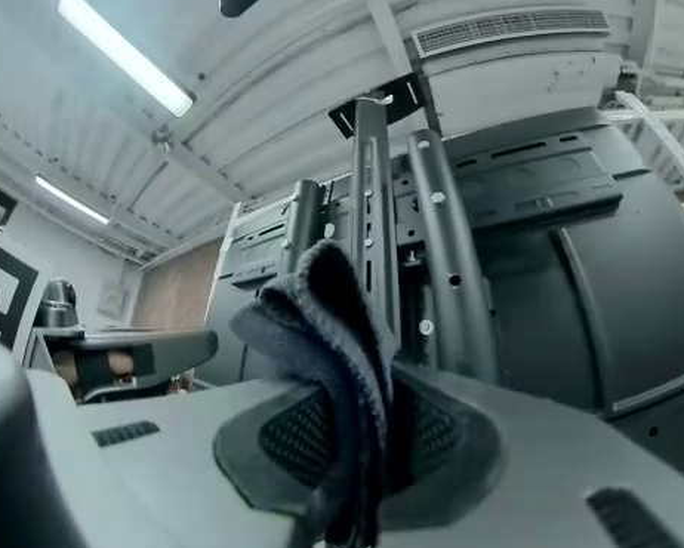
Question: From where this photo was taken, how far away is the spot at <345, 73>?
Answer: 1.15 metres.

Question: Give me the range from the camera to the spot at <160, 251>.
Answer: 3.72 metres.

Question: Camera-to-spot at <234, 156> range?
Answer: 1.89 metres.

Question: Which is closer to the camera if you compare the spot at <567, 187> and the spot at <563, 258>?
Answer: The spot at <567, 187>.

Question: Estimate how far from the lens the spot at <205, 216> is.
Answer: 2.83 metres.

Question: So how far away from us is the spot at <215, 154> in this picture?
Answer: 1.88 metres.

